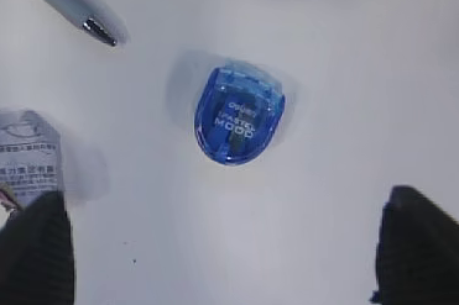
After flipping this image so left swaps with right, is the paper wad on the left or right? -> right
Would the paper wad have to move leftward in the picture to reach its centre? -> no
